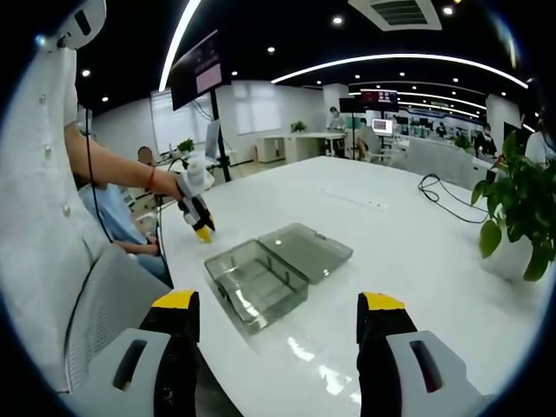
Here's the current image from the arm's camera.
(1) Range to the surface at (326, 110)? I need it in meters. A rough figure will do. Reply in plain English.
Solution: Somewhere near 5.6 meters.
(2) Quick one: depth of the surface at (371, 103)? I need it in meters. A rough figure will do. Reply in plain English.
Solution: That's 2.1 meters.
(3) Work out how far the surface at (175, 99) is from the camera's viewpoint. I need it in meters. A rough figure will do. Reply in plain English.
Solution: It's roughly 1.0 meters from the lens.
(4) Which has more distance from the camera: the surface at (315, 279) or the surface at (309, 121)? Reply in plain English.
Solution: The surface at (309, 121) is more distant.
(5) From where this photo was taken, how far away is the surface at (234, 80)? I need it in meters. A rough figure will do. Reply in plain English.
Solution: It's 4.3 meters away.
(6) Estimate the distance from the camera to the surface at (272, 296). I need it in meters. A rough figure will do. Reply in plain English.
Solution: Roughly 0.3 meters.
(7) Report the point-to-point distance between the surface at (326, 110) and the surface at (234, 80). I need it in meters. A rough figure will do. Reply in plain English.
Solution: Roughly 3.3 meters in a straight line.
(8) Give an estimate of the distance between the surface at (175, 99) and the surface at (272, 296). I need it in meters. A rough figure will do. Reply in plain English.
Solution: Best guess: 1.4 meters.
